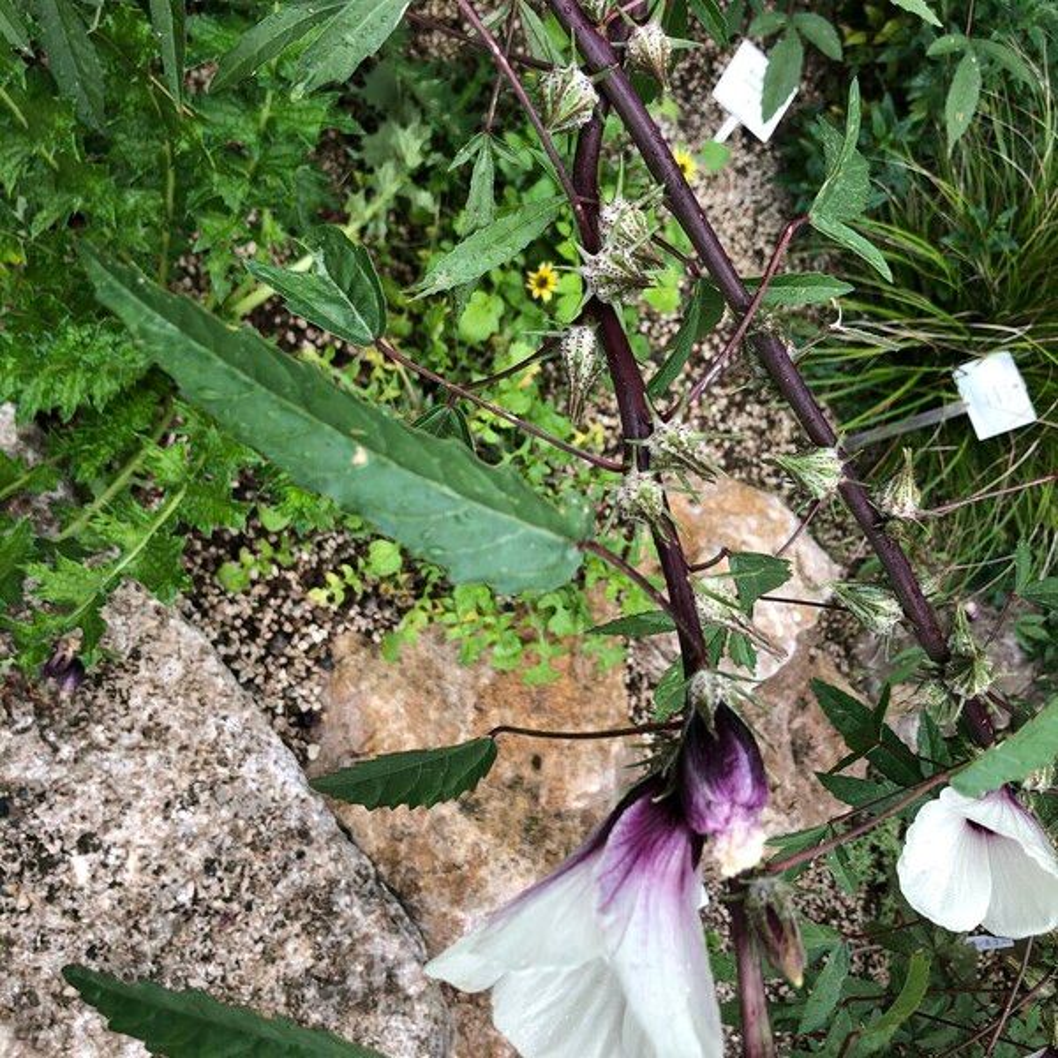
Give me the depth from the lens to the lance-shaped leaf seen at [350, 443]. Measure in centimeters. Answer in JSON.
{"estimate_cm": 38.3}

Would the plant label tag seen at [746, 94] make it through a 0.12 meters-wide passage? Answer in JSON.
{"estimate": true}

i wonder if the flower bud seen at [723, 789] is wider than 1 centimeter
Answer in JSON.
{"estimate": true}

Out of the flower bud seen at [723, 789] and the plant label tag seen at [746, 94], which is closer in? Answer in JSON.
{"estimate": "flower bud"}

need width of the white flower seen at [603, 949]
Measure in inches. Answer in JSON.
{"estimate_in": 2.6}

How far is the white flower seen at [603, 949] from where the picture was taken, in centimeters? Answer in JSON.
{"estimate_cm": 42.5}

